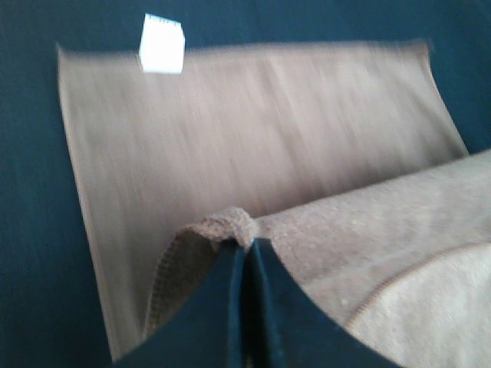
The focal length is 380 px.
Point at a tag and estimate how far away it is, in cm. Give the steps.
Pixel: (162, 33)
Edges: (140, 42), (184, 47)
Size in the image = √((184 - 140)² + (47 - 42)²) = 44 px
Physical size ≈ 3.2 cm
Distance = focal length × physical size / size in the image = 380 × 3.2 / 44 = 27.6 cm
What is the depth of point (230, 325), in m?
0.072
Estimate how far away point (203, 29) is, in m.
0.298
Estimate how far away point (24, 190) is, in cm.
21.3
